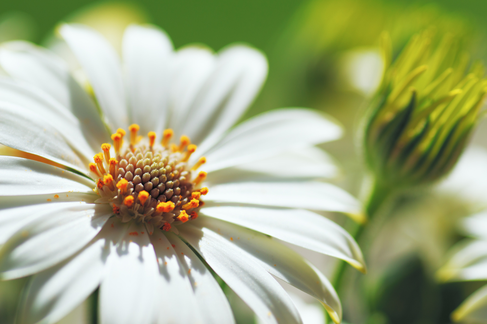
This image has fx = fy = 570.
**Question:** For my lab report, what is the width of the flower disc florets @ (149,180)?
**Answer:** 15 mm.

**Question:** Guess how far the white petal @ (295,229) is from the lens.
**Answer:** 67 mm.

